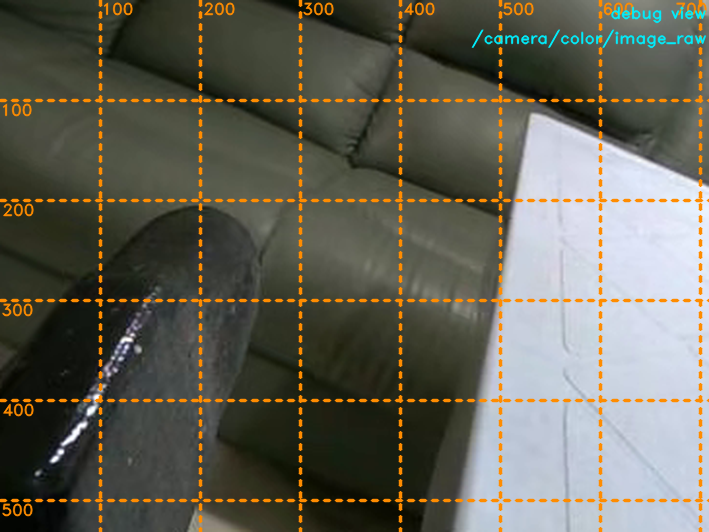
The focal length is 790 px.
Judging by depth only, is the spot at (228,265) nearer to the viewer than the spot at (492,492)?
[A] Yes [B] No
A
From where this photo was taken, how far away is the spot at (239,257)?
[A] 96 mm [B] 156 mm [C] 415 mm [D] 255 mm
A
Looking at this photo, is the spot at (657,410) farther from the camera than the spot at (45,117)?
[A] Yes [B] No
B
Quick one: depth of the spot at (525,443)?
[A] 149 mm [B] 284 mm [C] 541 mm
B
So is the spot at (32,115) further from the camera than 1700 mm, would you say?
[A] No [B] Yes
A
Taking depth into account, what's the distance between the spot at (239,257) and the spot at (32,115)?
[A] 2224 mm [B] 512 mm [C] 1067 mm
C
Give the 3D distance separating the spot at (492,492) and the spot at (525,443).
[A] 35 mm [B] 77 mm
A
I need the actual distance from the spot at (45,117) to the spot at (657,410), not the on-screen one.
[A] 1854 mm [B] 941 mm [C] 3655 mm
B
